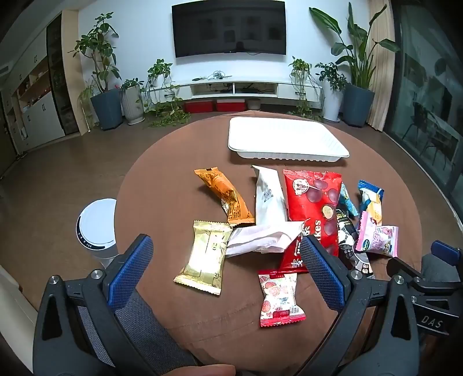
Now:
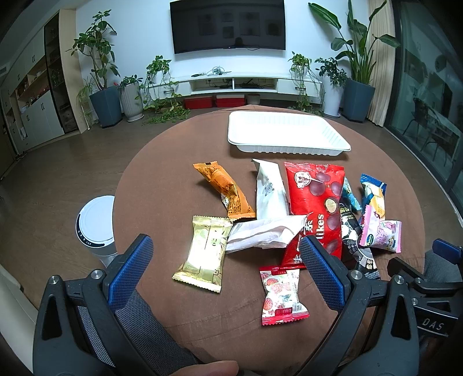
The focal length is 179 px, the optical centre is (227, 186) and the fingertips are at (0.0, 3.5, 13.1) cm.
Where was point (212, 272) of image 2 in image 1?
[213, 275]
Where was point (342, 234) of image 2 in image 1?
[338, 239]
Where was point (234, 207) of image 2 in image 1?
[234, 212]
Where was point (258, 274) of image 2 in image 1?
[257, 278]
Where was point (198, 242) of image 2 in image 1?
[199, 246]
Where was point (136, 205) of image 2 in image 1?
[138, 209]
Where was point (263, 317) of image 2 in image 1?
[262, 319]
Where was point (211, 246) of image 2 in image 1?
[211, 250]
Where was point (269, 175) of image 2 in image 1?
[268, 182]
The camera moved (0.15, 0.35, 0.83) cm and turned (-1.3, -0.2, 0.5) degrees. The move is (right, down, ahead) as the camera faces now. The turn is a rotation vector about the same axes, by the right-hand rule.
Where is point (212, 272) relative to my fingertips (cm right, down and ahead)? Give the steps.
Same point in image 1: (213, 275)
Lens distortion: small
With the camera's turn undone = (213, 275) rotated by (1.3, 0.2, -0.5) degrees = (215, 270)
Shift in x = 215 - 212 = 3 px, too small to triangulate
Depth by eye ≈ 21.1 cm
Right of the camera ≈ -1.9 cm
Down from the camera ≈ 11.2 cm
From the fingertips = (right, down, depth) - fingertips = (-1.9, 11.2, 21.1) - (0.0, 3.5, 13.1) = (-1.9, 7.7, 8.0) cm
Is that point where the fingertips would close? no
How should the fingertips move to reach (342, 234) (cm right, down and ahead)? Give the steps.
Same point in image 1: (338, 239)
Lens distortion: too large to triangulate
Depth by eye ≈ 20.4 cm
Right of the camera ≈ 15.9 cm
Down from the camera ≈ 6.8 cm
From the fingertips = (right, down, depth) - fingertips = (15.9, 6.8, 20.4) - (0.0, 3.5, 13.1) = (15.9, 3.3, 7.3) cm
Is that point where the fingertips would close? no
